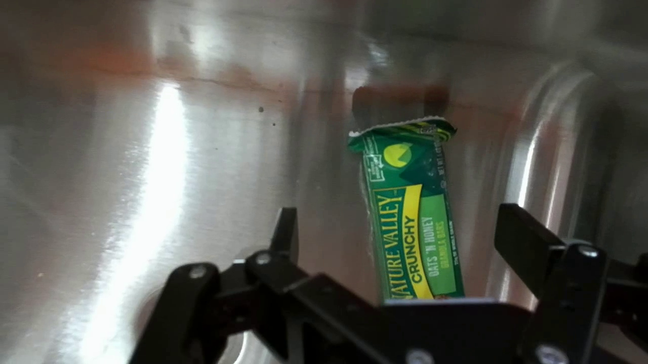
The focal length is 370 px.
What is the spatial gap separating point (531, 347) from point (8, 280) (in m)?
0.284

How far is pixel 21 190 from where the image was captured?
22.1cm

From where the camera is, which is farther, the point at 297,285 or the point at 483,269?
the point at 483,269

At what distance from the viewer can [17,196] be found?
0.222 m

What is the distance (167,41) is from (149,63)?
0.65 inches

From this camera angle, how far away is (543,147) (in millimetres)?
199

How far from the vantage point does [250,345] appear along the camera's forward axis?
0.228 metres

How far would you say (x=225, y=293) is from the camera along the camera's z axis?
0.111 meters

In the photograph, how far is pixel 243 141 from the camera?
8.43 inches

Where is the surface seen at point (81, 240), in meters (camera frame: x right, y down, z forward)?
(-0.148, 0.035, 0.224)

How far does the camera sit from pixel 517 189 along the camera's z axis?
8.11 inches

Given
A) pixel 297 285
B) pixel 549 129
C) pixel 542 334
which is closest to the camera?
pixel 542 334

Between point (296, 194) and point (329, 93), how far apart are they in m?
0.061

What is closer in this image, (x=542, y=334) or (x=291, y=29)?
(x=542, y=334)

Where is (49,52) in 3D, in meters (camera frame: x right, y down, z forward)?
(-0.157, -0.074, 0.210)

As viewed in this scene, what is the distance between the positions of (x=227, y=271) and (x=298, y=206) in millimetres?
101

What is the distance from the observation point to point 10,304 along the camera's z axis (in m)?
0.230
